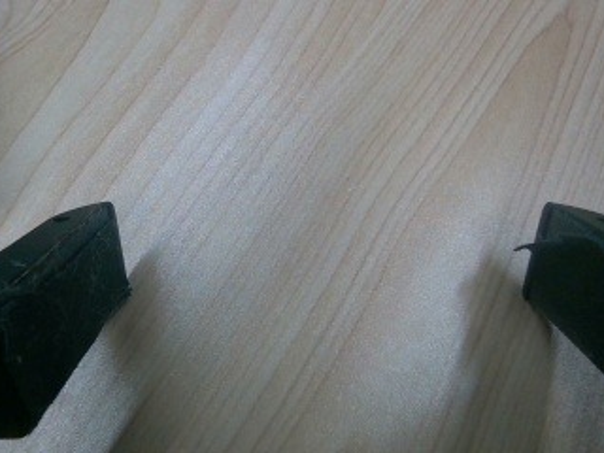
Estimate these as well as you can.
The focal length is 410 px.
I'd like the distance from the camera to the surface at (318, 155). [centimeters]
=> Somewhere near 11.0 centimeters.
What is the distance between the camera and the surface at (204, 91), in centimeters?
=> Depth: 11.8 centimeters.
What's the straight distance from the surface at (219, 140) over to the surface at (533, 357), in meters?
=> They're about 0.093 meters apart.
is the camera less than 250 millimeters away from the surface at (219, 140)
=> yes
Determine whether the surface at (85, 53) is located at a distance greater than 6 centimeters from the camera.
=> yes
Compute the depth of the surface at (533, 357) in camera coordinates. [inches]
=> It's about 3.6 inches away.
